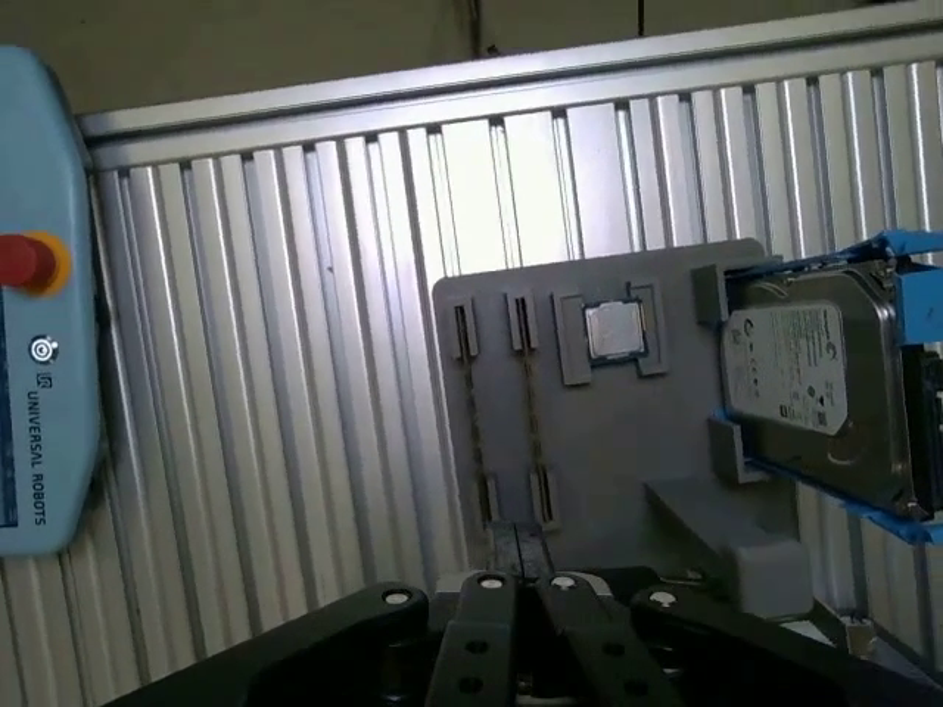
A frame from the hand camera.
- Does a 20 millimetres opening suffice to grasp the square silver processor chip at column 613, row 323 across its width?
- No
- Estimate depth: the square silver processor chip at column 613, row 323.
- The depth is 34.7 centimetres.
